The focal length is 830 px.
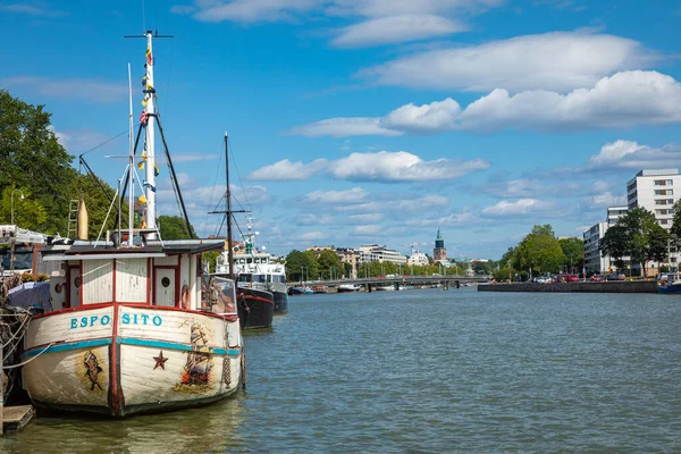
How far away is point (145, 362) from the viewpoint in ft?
71.0

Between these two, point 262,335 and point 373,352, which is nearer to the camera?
point 373,352

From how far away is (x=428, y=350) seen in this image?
43500mm

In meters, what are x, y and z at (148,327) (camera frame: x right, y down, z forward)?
(-5.01, 2.61, 21.66)

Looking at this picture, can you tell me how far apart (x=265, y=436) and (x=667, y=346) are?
87.0 ft

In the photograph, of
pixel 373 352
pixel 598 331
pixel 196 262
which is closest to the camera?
pixel 196 262

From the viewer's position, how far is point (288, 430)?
22266 mm

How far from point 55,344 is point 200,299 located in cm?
597

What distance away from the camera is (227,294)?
28.6 m

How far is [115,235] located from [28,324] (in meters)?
3.32

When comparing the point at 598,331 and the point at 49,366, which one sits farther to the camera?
the point at 598,331

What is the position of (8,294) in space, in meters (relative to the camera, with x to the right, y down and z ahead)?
(-10.45, 2.13, 26.19)

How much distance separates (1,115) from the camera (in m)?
79.3

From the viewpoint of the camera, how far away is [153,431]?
21.7 m

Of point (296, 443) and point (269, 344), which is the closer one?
point (296, 443)

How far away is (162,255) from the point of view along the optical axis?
908 inches

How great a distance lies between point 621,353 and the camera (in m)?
38.8

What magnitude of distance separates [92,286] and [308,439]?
23.7 ft

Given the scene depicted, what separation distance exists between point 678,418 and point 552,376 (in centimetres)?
886

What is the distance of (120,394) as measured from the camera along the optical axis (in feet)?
71.1

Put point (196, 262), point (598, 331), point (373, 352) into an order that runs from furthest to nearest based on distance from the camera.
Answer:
point (598, 331) → point (373, 352) → point (196, 262)

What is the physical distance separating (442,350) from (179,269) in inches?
857

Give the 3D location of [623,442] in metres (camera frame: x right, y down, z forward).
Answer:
(6.85, 5.21, 20.14)
